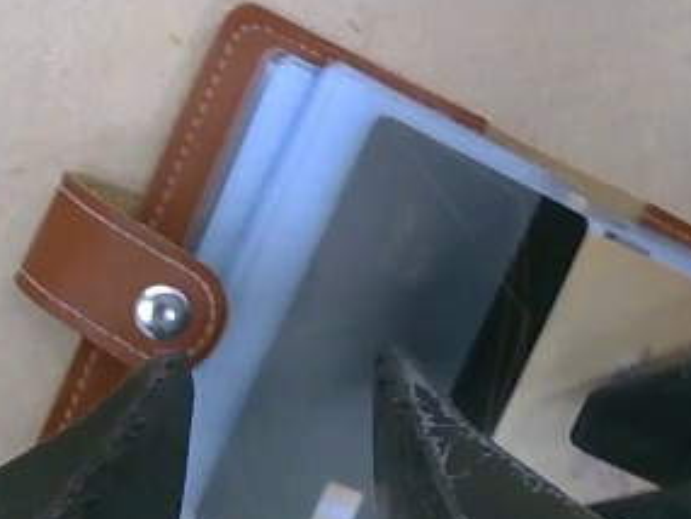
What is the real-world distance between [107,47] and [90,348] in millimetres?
56

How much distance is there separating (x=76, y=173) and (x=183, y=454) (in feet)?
0.210

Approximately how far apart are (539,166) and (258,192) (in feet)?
0.213

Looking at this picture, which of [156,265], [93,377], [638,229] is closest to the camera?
[156,265]

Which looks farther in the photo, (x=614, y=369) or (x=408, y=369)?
(x=614, y=369)

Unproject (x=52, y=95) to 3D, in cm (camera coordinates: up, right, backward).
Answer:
(3.0, -5.3, -16.9)

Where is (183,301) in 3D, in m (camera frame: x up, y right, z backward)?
(-0.007, -0.028, -0.162)

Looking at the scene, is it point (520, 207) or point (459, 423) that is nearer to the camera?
point (459, 423)

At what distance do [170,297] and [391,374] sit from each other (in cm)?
4.8

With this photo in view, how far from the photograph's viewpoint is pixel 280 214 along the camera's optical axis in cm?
17.5

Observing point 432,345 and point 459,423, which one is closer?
point 459,423

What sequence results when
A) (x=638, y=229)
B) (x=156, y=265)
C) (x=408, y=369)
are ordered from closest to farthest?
(x=408, y=369), (x=156, y=265), (x=638, y=229)

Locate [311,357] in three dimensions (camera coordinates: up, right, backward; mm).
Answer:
(-19, -7, -182)

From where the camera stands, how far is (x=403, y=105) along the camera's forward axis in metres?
0.179

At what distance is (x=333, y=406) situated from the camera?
0.610 ft

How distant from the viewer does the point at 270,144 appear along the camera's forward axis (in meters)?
0.173

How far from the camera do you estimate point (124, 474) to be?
95 mm

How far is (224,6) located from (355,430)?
0.086 metres

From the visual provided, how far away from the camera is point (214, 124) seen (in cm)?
17.2

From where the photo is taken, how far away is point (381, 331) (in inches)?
7.31

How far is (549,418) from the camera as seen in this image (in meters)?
0.209

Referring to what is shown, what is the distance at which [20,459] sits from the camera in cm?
9.7
